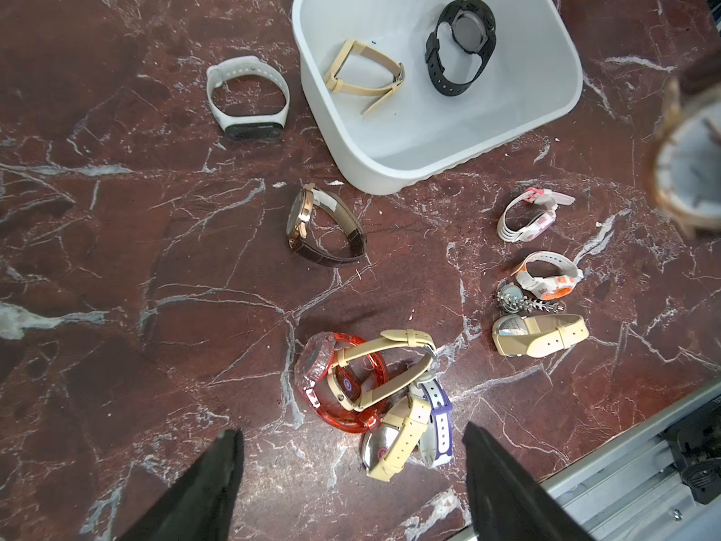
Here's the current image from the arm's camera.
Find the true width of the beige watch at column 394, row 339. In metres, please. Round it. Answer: I'd put it at 0.04 metres.
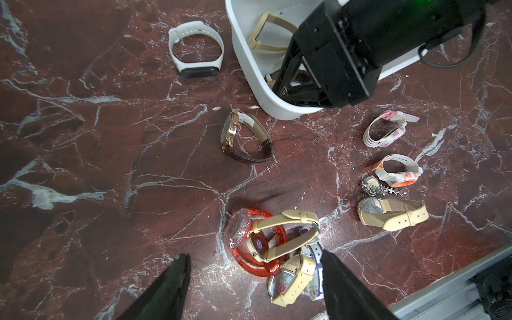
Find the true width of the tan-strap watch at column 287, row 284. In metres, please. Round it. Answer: I'd put it at 0.03 metres.
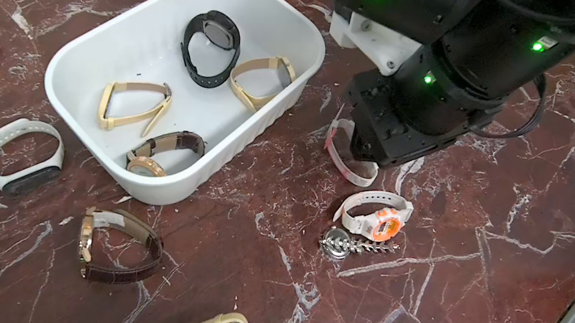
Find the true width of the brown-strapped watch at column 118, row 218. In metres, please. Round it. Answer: I'd put it at 0.06 metres.
